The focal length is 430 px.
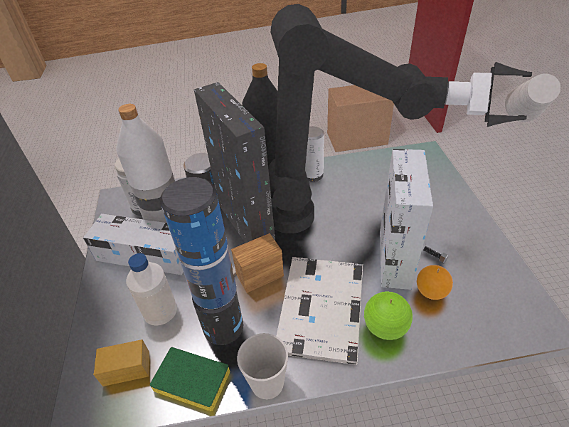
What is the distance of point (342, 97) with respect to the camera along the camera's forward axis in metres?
2.22

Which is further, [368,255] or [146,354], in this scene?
[368,255]

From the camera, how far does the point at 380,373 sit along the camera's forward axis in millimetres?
716

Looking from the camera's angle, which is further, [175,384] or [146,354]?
[146,354]

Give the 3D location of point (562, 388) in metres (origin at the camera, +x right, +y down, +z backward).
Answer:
(0.902, 0.567, -1.397)

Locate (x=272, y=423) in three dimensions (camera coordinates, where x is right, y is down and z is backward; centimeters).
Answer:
(-3.7, 66.6, -136.4)

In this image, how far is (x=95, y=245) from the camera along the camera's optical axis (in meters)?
0.88

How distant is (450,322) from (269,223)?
0.39 meters

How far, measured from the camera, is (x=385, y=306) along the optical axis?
0.72 meters

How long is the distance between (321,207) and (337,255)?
0.15 metres

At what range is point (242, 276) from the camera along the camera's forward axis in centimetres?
82.1

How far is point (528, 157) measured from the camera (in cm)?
224.5

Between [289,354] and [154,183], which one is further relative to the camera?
[154,183]

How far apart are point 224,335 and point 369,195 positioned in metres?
0.49

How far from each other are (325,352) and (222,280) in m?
0.23

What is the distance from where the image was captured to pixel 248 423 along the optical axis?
136.9 cm

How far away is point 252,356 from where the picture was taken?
0.69 m
